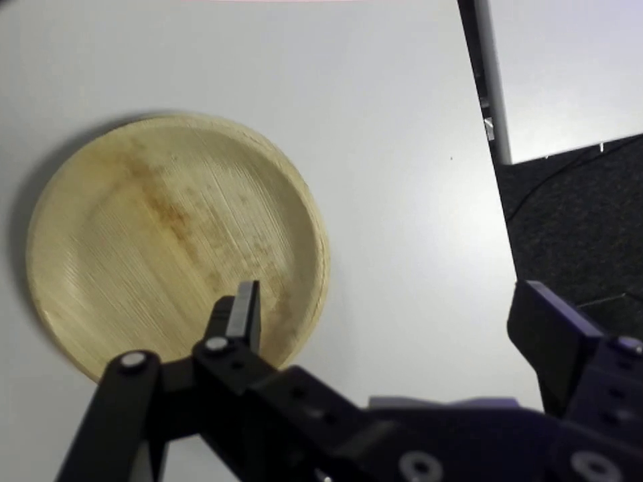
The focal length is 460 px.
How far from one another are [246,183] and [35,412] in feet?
1.035

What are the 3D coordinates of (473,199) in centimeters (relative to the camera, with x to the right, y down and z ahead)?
(15.2, -4.2, 47.1)

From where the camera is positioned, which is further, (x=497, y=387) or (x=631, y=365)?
(x=497, y=387)

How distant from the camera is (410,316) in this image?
0.482 meters

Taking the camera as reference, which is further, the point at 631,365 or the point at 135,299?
the point at 135,299

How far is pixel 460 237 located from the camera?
475mm

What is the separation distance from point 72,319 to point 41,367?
0.089 meters

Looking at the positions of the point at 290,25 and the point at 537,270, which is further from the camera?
the point at 537,270

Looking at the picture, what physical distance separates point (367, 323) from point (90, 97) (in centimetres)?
34.2

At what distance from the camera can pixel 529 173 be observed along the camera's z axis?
4.343 feet

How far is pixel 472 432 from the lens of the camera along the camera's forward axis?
0.280ft

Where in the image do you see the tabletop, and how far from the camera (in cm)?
(405, 167), 45.5 cm

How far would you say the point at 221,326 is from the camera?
12.4 cm

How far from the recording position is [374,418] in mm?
84

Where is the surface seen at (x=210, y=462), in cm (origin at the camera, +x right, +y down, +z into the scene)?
(-11.7, 23.4, 47.8)

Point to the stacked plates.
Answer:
[171,255]

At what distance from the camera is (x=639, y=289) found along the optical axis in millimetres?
1442

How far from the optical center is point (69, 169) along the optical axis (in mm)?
366

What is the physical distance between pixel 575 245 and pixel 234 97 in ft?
4.168
